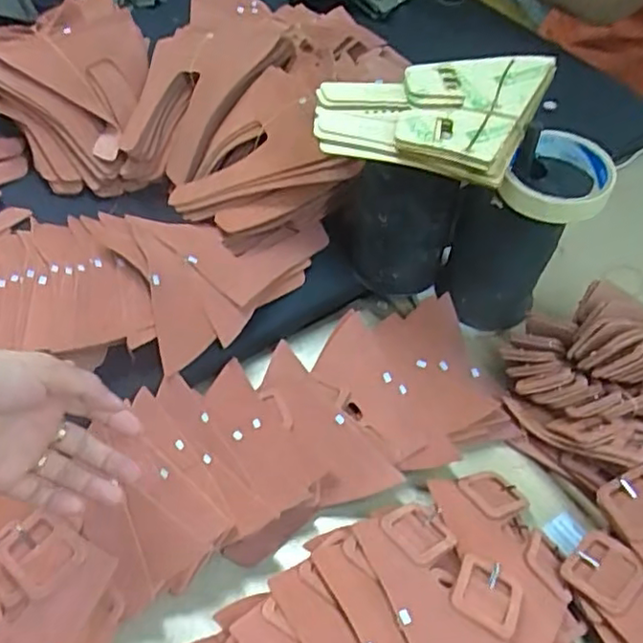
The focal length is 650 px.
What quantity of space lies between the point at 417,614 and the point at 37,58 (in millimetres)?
658

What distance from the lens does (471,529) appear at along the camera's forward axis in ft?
1.663

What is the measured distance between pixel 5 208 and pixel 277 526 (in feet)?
1.507

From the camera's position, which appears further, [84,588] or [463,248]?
[463,248]

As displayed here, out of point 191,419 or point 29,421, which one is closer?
point 29,421

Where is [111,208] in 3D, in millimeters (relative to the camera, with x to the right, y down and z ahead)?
(-228, -123, 709)

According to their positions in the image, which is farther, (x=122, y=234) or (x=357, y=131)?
(x=122, y=234)

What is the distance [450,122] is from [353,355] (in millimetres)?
221

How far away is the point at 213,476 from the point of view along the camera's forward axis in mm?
513

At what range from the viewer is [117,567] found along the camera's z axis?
47.4 cm

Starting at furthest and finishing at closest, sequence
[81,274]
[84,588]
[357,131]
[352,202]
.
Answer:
[352,202], [81,274], [357,131], [84,588]

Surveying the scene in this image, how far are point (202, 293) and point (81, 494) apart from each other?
22.6cm

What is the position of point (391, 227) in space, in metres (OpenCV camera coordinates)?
(0.064, -0.086, 0.595)

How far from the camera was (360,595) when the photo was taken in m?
0.448

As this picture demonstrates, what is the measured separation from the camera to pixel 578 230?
742 mm

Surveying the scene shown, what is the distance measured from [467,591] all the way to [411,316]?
0.272 meters

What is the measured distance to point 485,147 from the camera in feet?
1.603

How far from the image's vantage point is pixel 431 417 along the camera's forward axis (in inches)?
22.91

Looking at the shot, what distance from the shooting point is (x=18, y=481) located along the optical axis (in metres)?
0.405

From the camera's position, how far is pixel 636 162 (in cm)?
80.8

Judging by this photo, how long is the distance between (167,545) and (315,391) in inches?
7.33

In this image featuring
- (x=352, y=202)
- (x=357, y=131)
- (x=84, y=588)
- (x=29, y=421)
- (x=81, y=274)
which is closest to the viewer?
(x=29, y=421)

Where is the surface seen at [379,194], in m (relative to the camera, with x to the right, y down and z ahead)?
(0.051, -0.112, 0.574)
